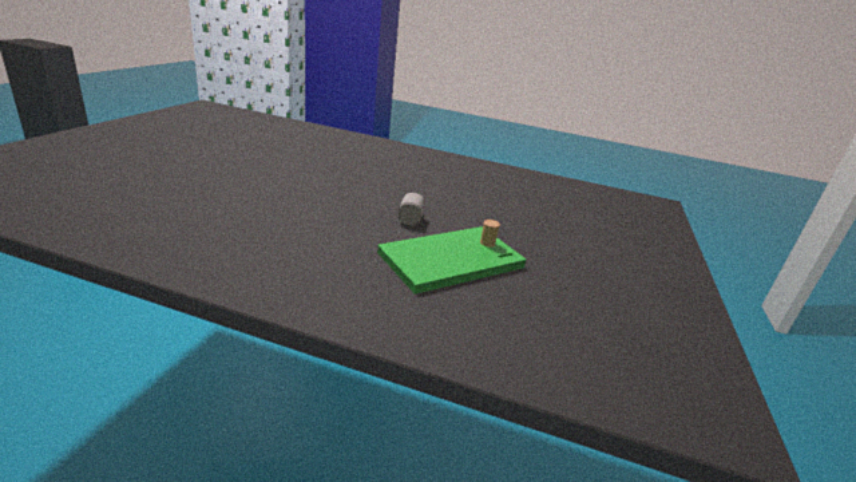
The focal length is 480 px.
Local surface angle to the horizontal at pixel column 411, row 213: 90°
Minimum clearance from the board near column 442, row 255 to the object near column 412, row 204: 5.3 cm
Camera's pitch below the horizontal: 28°
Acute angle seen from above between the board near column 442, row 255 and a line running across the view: 31°
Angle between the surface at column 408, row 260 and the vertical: 90°
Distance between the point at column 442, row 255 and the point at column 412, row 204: 12.3 cm
